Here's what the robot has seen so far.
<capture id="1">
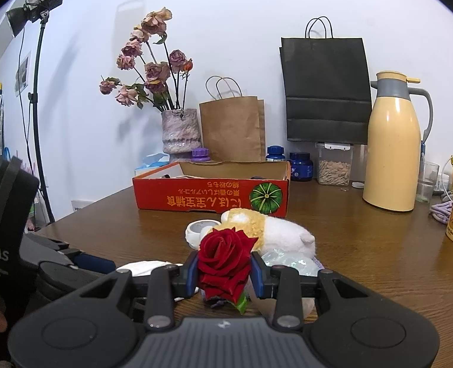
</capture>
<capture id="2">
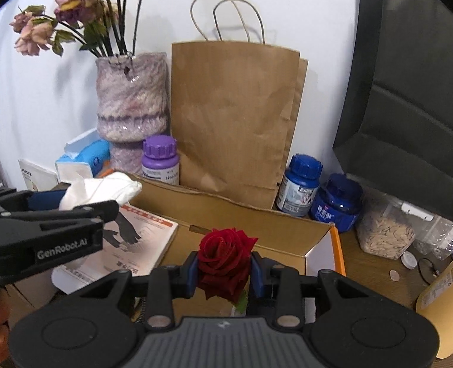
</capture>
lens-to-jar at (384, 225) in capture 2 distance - 0.279 metres
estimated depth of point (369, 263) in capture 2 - 0.293 metres
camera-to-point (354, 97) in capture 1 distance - 0.504 metres
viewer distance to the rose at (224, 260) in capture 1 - 0.116 metres
